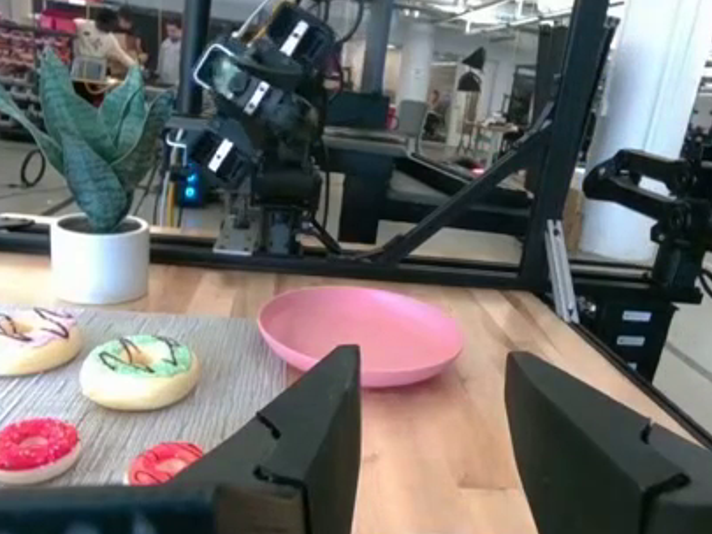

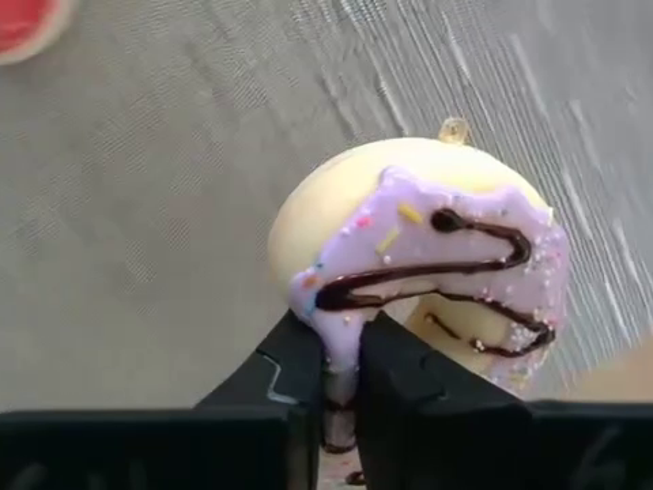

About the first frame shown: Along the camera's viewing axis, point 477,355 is 55.6 cm out.
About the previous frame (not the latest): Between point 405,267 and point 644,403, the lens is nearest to point 644,403.
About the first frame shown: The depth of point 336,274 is 77.3 cm.
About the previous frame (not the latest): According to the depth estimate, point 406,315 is 60.3 cm from the camera.
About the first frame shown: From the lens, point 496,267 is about 85.9 cm away.
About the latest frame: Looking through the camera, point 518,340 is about 10.8 cm away.
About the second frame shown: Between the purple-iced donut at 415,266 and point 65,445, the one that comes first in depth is point 65,445.
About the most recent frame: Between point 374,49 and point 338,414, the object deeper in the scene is point 374,49.
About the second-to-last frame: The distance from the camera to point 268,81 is 57.1 cm.
